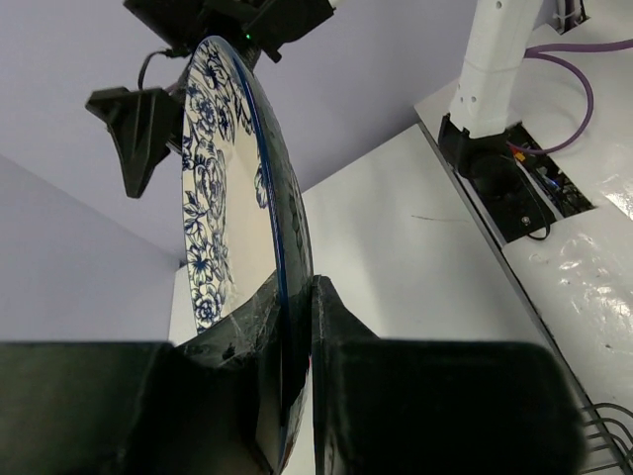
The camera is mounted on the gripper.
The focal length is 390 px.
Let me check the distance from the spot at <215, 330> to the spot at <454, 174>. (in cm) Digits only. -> 64.9
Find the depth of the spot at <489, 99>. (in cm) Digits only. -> 45.7
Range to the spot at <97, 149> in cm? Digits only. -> 77.1
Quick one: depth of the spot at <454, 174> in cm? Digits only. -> 66.9
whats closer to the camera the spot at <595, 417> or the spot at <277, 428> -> spot at <277, 428>
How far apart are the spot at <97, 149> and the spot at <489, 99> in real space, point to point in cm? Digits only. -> 71.6
